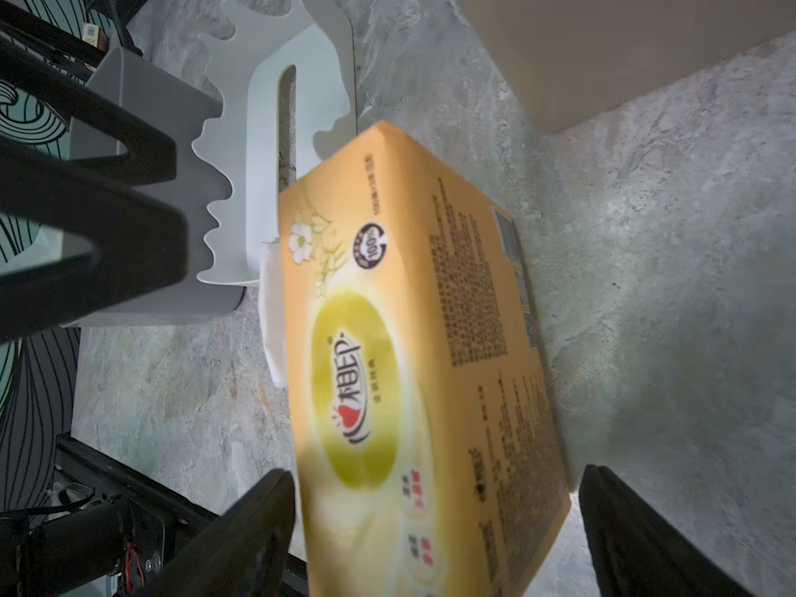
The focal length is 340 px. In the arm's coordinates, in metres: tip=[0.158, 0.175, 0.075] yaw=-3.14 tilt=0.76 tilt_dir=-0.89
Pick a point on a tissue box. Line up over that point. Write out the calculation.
Tissue box: pixel (435, 496)
Going straight down, the gripper lands at: (434, 485)
Gap right in the image ≈ 0.012 m
Gap up in the image ≈ 0.008 m (measured in the arm's xy plane; from this camera angle, the point appears below the landing spot)
Image right, in the arm's axes = (cos(yaw), sin(yaw)) = (cos(-3.14), sin(-3.14)) = (-1.000, -0.002)
Image up, in the arm's axes = (-sin(yaw), cos(yaw)) = (0.002, -1.000)
Move = gap right × image right + gap up × image up = 0.012 × (-1.000, -0.002) + 0.008 × (0.002, -1.000) = (-0.012, -0.008) m
New position = tip + move = (0.158, 0.175) + (-0.012, -0.008) = (0.146, 0.167) m
Length of the move = √((-0.012)² + (-0.008)²) = 0.014 m
Already lined up (within 0.02 m)? 0.014 < 0.02, so yes
